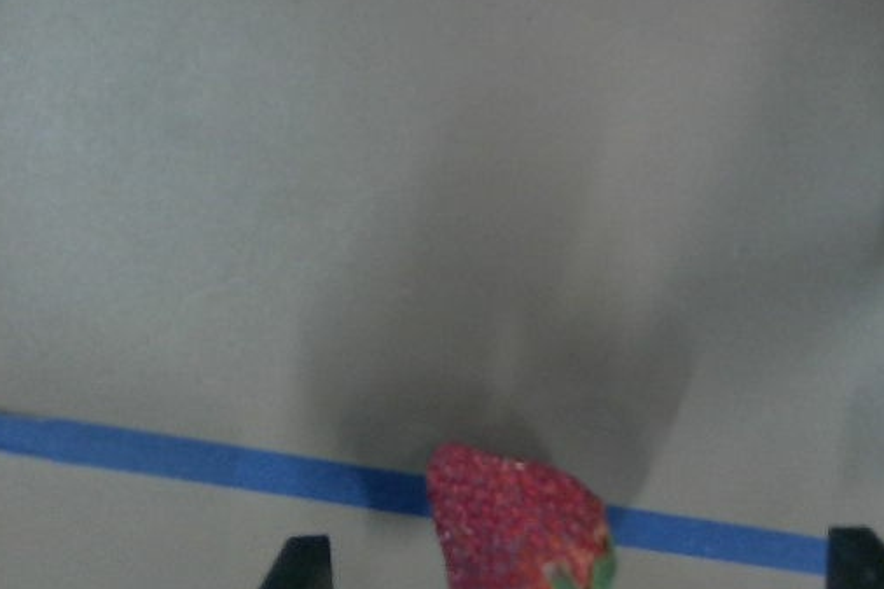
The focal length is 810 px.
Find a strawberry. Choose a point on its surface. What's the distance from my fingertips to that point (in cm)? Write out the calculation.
Where the fingertips would meet: pixel (574, 550), depth ≈ 16.0 cm
Strawberry: pixel (523, 535), depth ≈ 13.9 cm
Ahead = object depth - fingertip depth = 13.9 - 16.0 = -2.1 cm
Right of the fingertips ≈ -1.0 cm
Down from the fingertips ≈ -1.0 cm
Straight-line distance = √(ahead² + right² + down²) = √((-2.1)² + (-1.0)² + (-1.0)²) = 2.5 cm
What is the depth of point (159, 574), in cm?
16.0
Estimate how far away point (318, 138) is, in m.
0.13
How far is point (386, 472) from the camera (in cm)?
15.6
